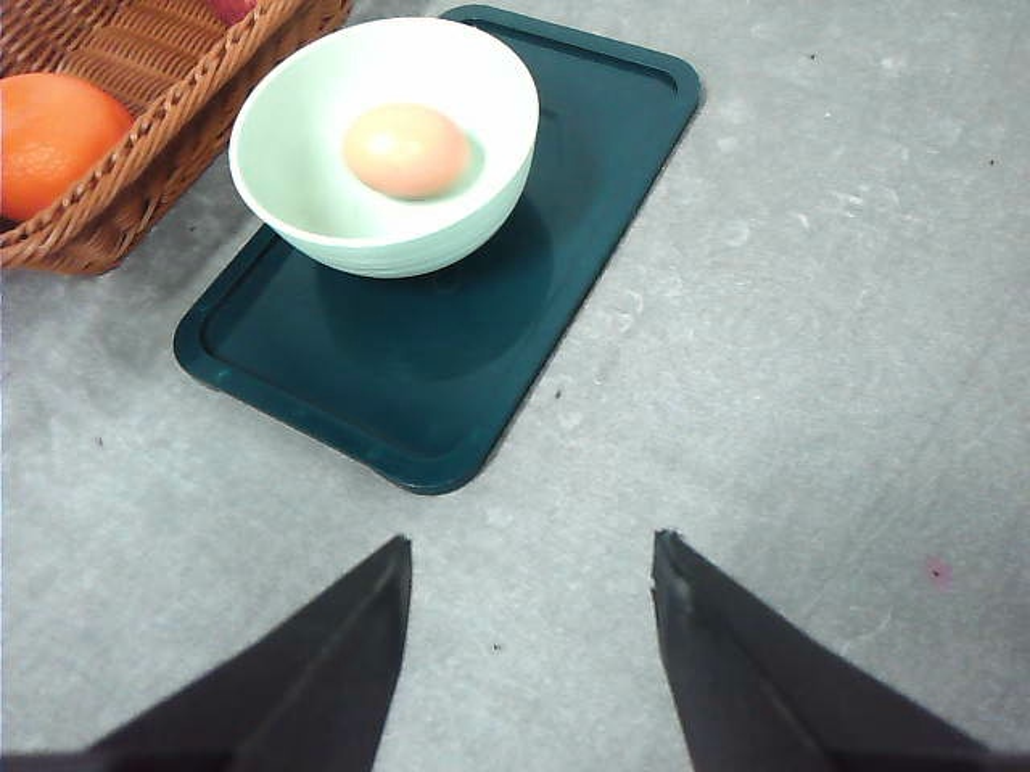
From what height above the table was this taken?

28.3 cm.

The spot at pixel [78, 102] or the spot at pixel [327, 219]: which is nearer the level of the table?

The spot at pixel [327, 219].

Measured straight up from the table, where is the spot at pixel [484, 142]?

2.8 cm.

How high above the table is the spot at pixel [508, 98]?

4.8 cm.

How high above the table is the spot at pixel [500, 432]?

0.0 cm.

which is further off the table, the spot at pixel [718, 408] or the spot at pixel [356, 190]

The spot at pixel [356, 190].

